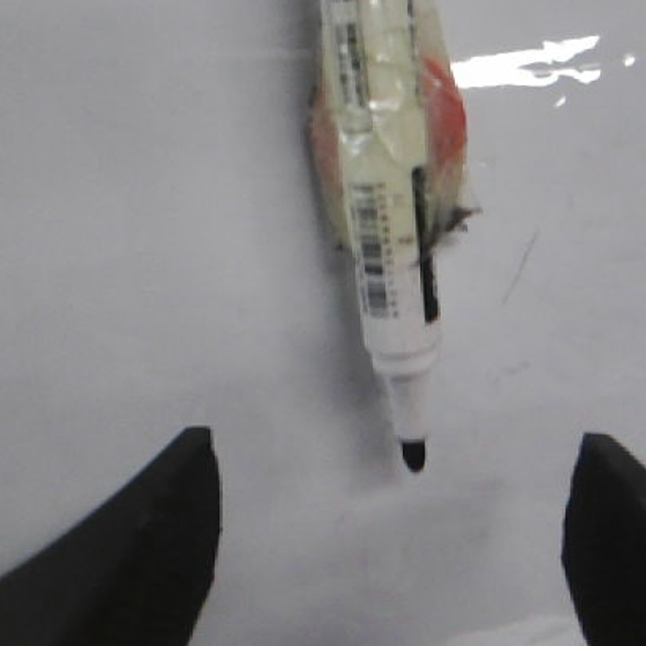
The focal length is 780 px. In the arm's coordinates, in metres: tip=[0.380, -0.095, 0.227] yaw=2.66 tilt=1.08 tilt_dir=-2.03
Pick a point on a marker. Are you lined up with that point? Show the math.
Marker: pixel (386, 180)
Going straight down, the gripper lands at: (397, 640)
Gap right in the picture ≈ -0.002 m
Gap up in the picture ≈ 0.046 m
Picture right, in the arm's axes = (cos(yaw), sin(yaw)) = (cos(2.66), sin(2.66)) = (-0.886, 0.463)
Picture up, in the arm's axes = (-sin(yaw), cos(yaw)) = (-0.463, -0.886)
Move = gap right · picture right + gap up · picture up = -0.002 · (-0.886, 0.463) + 0.046 · (-0.463, -0.886) = (-0.020, -0.042) m
Target = tip + move = (0.380, -0.095) + (-0.020, -0.042) = (0.360, -0.137) m
Distance to move = √((-0.020)² + (-0.042)²) = 0.047 m
Lined up (within 0.02 m)? 0.047 ≥ 0.02, so no
